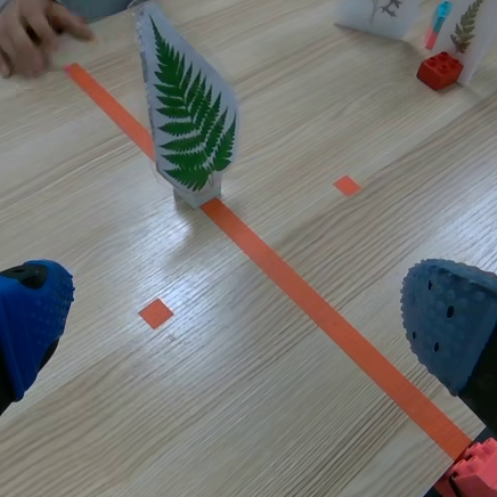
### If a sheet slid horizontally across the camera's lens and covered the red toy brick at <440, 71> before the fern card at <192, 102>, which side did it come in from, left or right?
right

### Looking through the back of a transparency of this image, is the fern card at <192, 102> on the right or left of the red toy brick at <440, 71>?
right

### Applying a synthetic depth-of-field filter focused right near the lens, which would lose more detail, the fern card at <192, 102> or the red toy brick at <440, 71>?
the red toy brick

